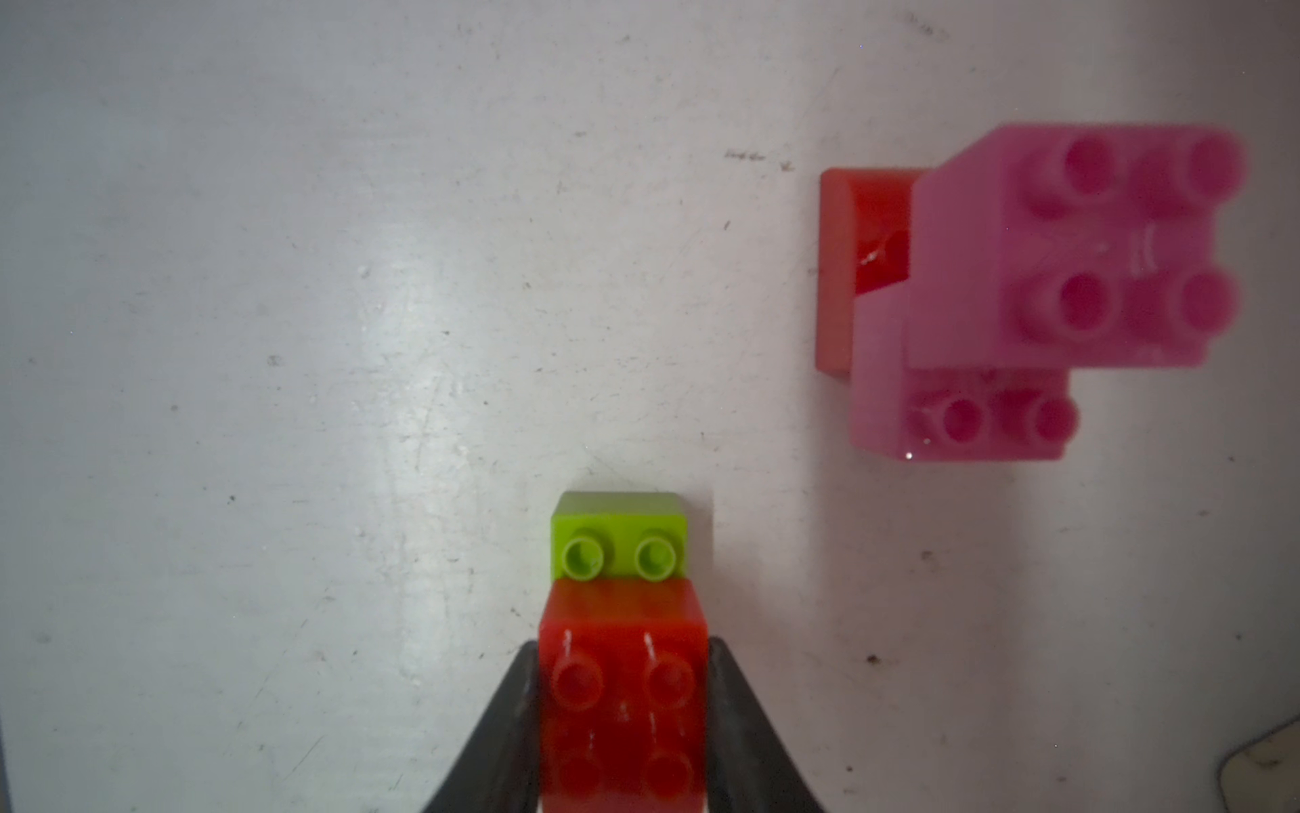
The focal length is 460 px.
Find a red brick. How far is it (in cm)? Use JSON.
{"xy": [623, 622], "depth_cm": 8.6}
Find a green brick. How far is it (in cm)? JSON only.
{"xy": [619, 538], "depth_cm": 10.2}
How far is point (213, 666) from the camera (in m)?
0.125
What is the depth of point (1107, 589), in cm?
12.7
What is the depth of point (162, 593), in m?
0.124
